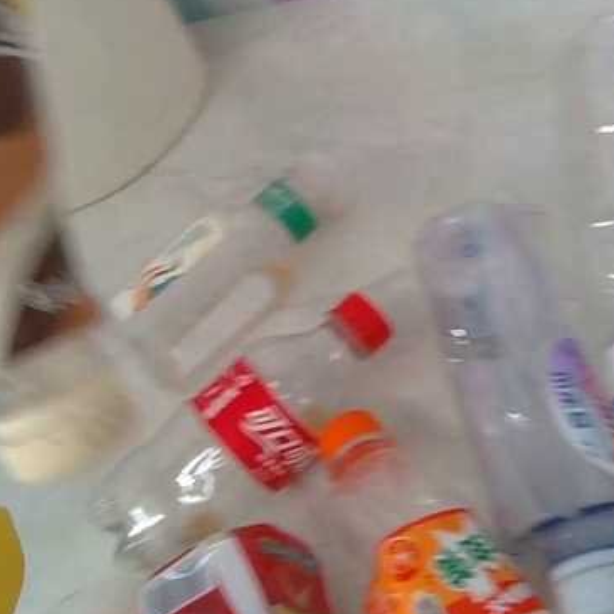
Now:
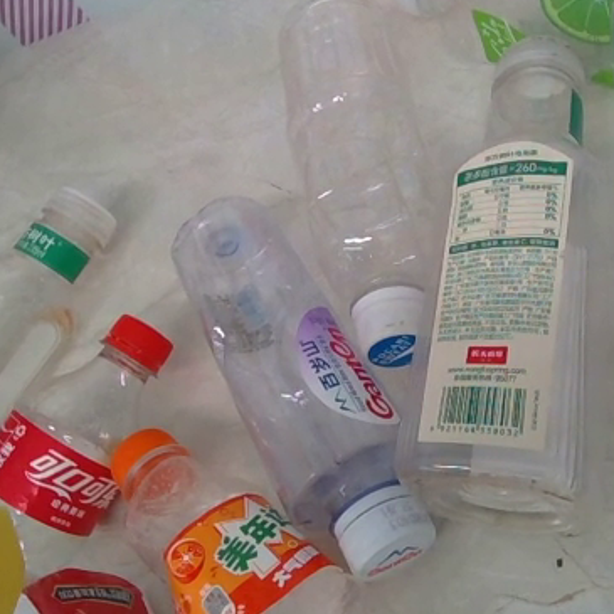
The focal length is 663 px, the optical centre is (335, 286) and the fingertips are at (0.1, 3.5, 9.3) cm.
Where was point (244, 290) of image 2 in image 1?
[490, 299]
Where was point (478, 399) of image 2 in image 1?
out of view
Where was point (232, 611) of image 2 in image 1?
out of view
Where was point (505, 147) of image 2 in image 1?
out of view
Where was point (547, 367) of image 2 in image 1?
out of view
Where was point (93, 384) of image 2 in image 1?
[312, 351]
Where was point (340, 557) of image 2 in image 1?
[553, 603]
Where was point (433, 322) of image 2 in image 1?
out of view
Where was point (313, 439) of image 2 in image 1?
[552, 477]
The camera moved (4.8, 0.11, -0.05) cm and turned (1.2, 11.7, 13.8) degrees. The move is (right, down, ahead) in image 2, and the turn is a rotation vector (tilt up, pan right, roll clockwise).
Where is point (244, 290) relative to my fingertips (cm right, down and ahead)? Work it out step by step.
Same point in image 1: (490, 299)
Lens distortion: small
With the camera's turn undone = (490, 299) rotated by (-1.2, -11.7, -13.8) degrees = (353, 292)
Disparity in x = 353 - 244 = 109 px
Pixels from centre = 353 - 335 = 18 px
Depth = (focal length × move right - pixels from centre × move ahead) / disparity = (663 × 4.8 - 18 × (-0.05)) / 109 = (3182.4 - (-0.9)) / 109 = 3183.3 / 109 = 29.2 cm
Right of the camera = (x - centre x) × depth / focal length = (244 - 335) × 29.2 / 663 = -4.0 cm
Down from the camera = (y - centre y) × depth / focal length = (290 - 286) × 29.2 / 663 = 0.2 cm
Offset = (right, down, depth) - fingertips = (-4.0, 0.2, 29.2) - (0.1, 3.5, 9.3) = (-4.1, -3.3, 19.9) cm
Between the fingers? no
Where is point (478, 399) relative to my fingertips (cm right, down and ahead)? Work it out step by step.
Same point in image 1: out of view, so can't triangulate
Depth by eye ≈ 19.6 cm
Right of the camera = (x - centre x) × depth / focal length = (478 - 335) × 19.6 / 663 = 4.2 cm
Down from the camera = (y - centre y) × depth / focal length = (399 - 286) × 19.6 / 663 = 3.3 cm
Offset = (right, down, depth) - fingertips = (4.2, 3.3, 19.6) - (0.1, 3.5, 9.3) = (4.1, -0.2, 10.3) cm
Between the fingers? no
